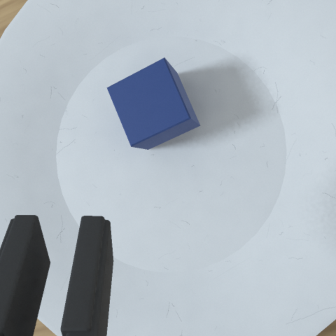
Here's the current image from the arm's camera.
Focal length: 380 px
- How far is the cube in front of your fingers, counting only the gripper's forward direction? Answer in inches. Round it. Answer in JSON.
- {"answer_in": 3}
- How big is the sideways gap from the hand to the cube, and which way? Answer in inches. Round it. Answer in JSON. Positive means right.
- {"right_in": 1}
